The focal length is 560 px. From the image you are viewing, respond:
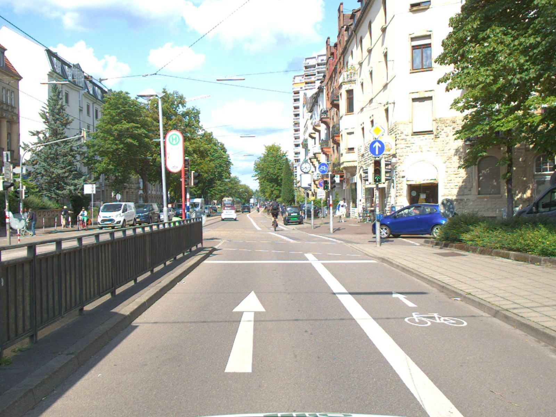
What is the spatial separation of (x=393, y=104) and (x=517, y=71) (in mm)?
21425

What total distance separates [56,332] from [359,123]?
42.2 meters

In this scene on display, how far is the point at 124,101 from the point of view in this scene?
54.1 m

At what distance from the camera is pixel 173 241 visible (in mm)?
13642

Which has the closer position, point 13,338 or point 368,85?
point 13,338

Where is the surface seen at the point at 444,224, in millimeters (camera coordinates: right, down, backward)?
(5810, 537, -19564)

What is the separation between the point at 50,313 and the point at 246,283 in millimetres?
5347

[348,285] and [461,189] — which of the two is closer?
[348,285]

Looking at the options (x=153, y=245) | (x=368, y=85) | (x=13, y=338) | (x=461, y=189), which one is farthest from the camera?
(x=368, y=85)

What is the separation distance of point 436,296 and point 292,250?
9882mm

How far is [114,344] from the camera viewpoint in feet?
20.1

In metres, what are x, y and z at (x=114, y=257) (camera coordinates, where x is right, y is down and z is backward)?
(-2.45, 0.70, -8.42)

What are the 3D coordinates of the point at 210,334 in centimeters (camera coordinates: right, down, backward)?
(-79, 140, -651)

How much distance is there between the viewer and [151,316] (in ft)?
24.9

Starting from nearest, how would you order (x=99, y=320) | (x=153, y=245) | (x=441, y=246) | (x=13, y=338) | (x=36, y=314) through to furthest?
(x=13, y=338) < (x=36, y=314) < (x=99, y=320) < (x=153, y=245) < (x=441, y=246)

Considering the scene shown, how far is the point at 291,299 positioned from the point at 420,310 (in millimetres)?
2023

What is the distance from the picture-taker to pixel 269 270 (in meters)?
12.9

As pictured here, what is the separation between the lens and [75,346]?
5.47m

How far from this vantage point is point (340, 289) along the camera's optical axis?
401 inches

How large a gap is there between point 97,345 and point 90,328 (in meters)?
0.52

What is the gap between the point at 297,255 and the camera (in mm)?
16972

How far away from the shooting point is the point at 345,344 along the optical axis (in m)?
6.18
